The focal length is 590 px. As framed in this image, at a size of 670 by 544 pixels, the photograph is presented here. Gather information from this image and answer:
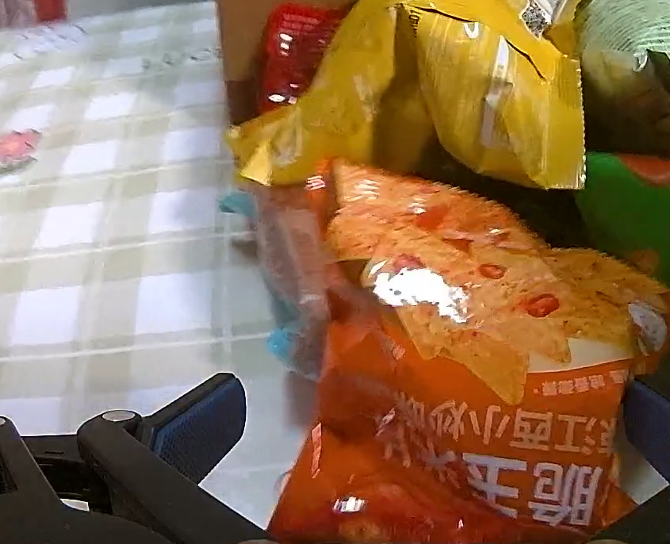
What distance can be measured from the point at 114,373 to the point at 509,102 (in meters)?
0.181

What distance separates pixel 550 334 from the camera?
133 mm

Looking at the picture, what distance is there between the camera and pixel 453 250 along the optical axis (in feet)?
0.510

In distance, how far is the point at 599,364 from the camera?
0.126m

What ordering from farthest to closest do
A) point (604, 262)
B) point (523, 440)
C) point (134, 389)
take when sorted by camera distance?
point (134, 389)
point (604, 262)
point (523, 440)

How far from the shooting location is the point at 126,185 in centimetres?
31.2

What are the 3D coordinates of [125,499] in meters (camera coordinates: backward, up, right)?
(-0.080, -0.034, -0.032)

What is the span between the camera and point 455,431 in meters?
0.132

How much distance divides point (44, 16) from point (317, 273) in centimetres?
77.8

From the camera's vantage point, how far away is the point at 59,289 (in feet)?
0.858

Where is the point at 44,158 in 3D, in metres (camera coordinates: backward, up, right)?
(-0.336, 0.067, -0.185)

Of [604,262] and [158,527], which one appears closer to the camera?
[158,527]

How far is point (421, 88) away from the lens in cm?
19.4

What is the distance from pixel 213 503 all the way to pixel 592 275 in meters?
0.120

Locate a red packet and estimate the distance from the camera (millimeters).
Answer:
[289,54], 281 millimeters

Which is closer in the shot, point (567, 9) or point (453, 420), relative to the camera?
point (453, 420)

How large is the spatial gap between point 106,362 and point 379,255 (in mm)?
138

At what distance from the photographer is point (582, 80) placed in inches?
7.72
